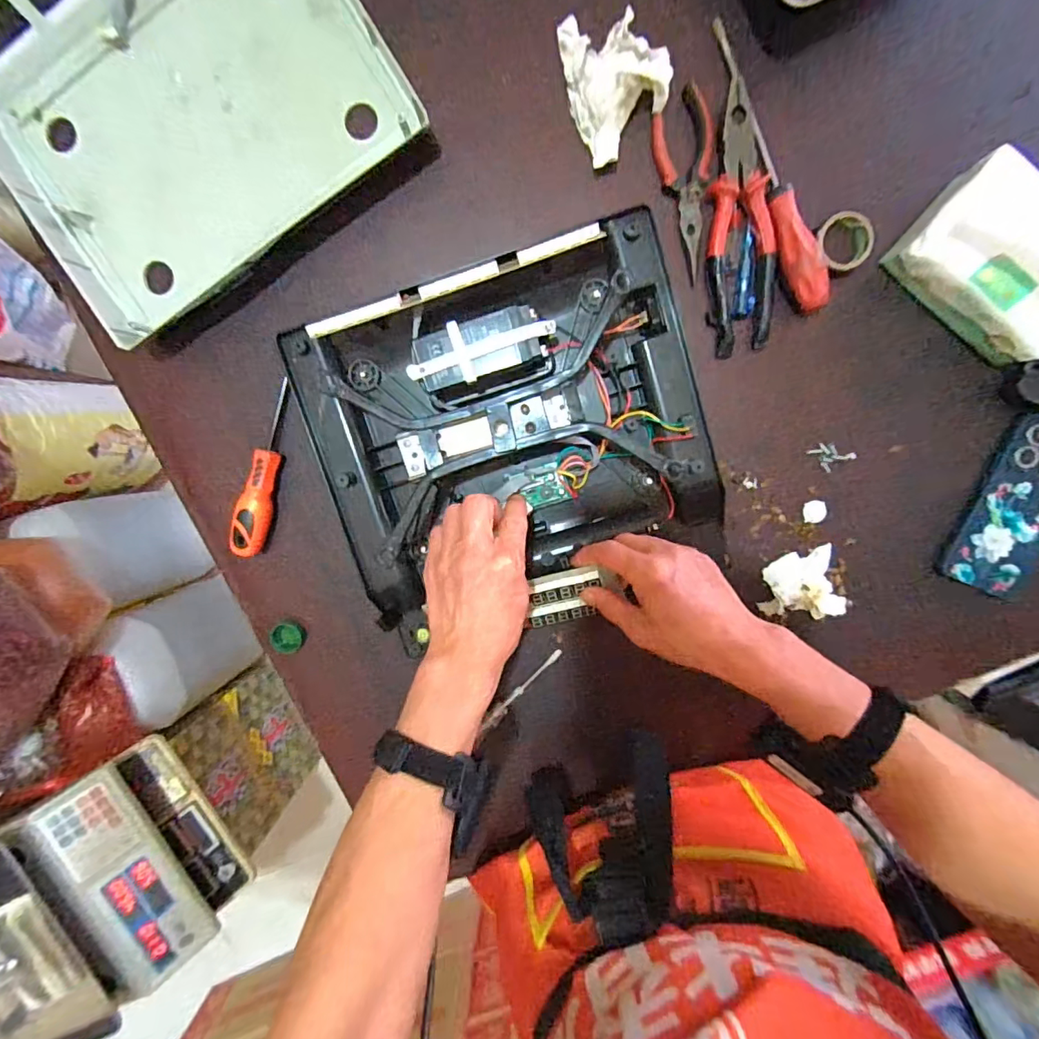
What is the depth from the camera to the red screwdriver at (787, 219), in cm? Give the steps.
Edge pixels: (713, 22), (821, 308)
Real size parallel to the image plane ≈ 26.3 cm
Size in the image = √((821 - 713)² + (308 - 22)²) = 306 px
Focal length ≈ 520 px
Distance from the camera = focal length × real size / size in the image = 520 × 26.3 / 306 = 44.7 cm
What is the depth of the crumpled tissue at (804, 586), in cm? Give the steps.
Edge pixels: (757, 605), (848, 605)
Real size parallel to the image plane ≈ 8.6 cm
Size in the image = 848 - 757 = 91 px
Distance from the camera = focal length × real size / size in the image = 520 × 8.6 / 91 = 49.1 cm
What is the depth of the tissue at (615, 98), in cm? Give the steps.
Edge pixels: (570, 14), (598, 170)
Real size parallel to the image plane ≈ 13.6 cm
Size in the image = √((598 - 570)² + (170 - 14)²) = 158 px
Distance from the camera = focal length × real size / size in the image = 520 × 13.6 / 158 = 44.8 cm
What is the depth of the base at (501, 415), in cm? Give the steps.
Edge pixels: (337, 511), (697, 384)
Real size parallel to the image plane ≈ 33.4 cm
Size in the image = √((697 - 337)² + (511 - 384)²) = 382 px
Distance from the camera = focal length × real size / size in the image = 520 × 33.4 / 382 = 45.5 cm
